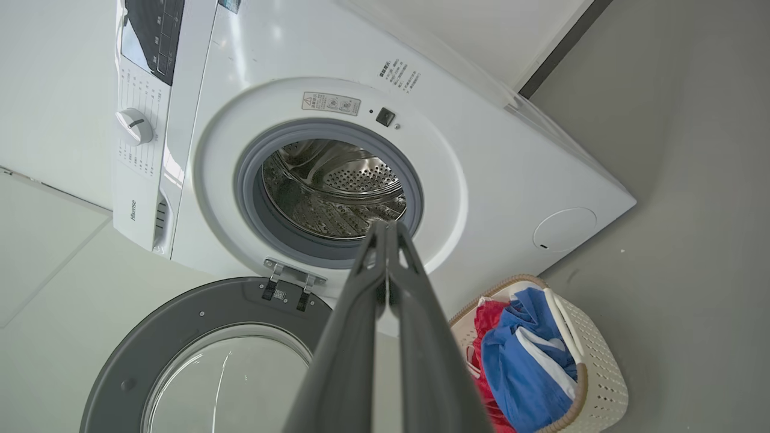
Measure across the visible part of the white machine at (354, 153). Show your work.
True span ≈ 79.1 cm
Endpoints: (123, 135), (609, 174)
Apparent span = √((609 - 123)² + (174 - 135)²) = 488 px
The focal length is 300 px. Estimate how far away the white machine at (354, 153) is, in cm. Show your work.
Distance = focal length · true span / apparent span = 300 · 79.1 / 488 = 48.6 cm
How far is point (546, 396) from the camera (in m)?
0.433
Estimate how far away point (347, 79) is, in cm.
38.9
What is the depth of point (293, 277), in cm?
66.7
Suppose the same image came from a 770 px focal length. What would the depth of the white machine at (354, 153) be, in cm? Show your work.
Distance = focal length · true span / apparent span = 770 · 79.1 / 488 = 124.8 cm
